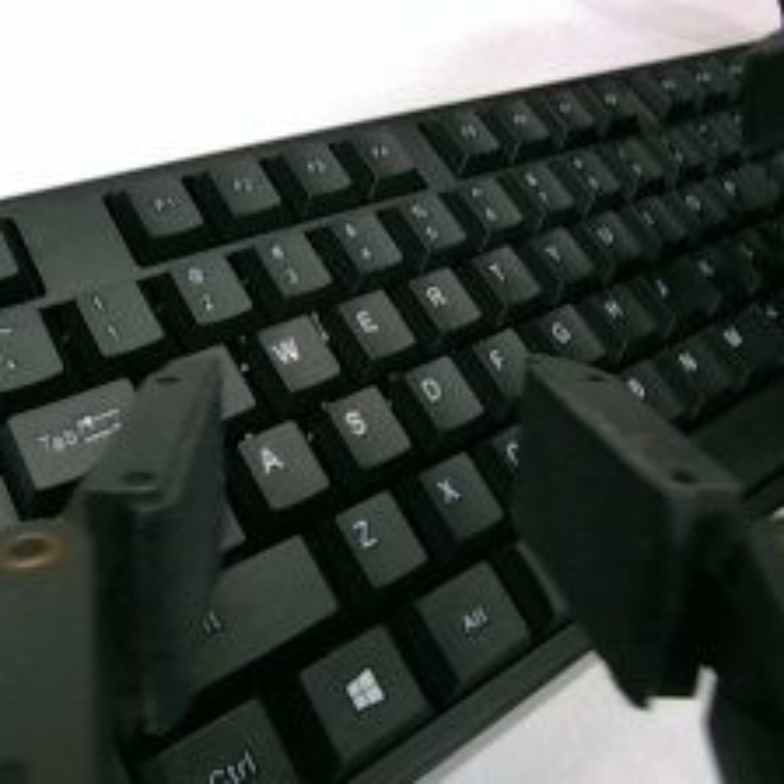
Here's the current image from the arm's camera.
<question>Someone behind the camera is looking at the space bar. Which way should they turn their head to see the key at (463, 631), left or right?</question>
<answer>Left.</answer>
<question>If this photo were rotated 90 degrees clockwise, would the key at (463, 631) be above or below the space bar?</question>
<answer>Above.</answer>
